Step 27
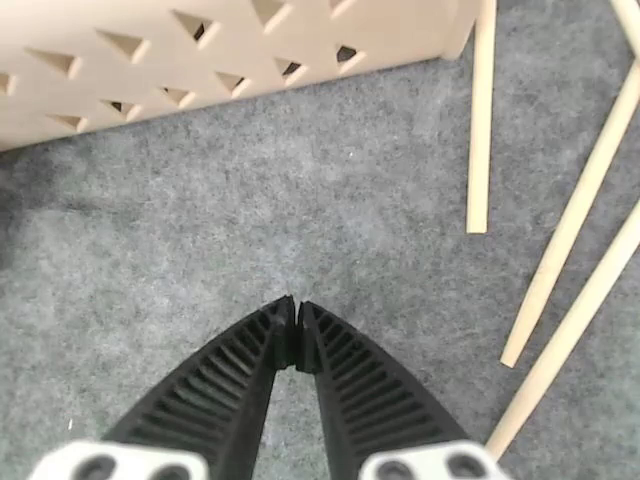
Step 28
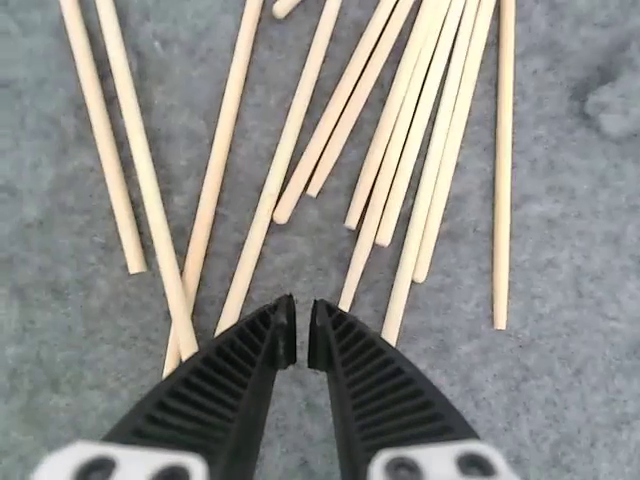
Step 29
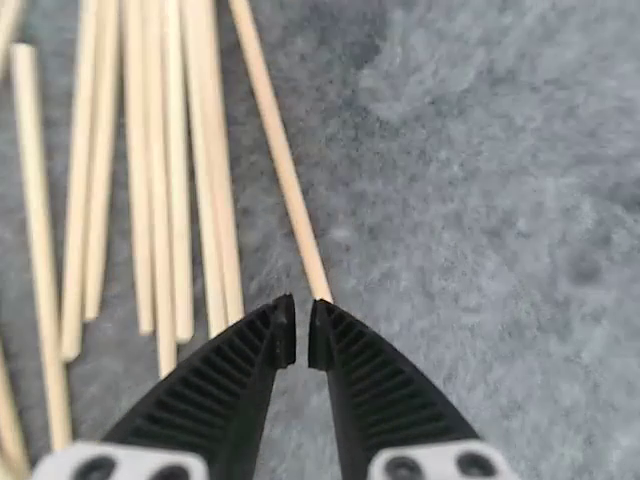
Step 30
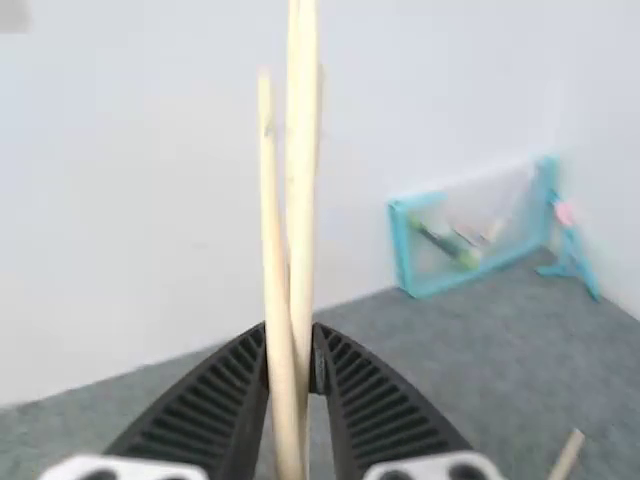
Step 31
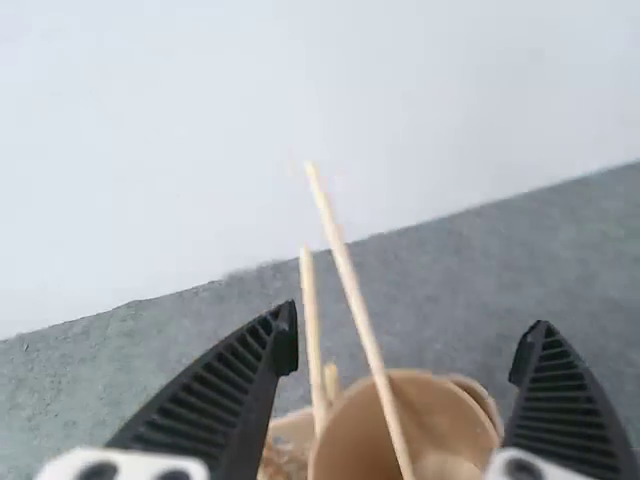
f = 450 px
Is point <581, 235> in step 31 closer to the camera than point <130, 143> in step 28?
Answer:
No.
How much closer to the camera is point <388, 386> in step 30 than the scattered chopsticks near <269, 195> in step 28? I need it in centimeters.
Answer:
6.4 cm.
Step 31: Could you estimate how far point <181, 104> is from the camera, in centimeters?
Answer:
About 36.6 cm.
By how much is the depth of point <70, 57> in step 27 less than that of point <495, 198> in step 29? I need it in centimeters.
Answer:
4.8 cm.
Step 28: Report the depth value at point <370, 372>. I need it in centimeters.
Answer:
About 10.0 cm.
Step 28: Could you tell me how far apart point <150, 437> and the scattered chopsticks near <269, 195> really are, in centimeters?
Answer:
About 9.4 cm.
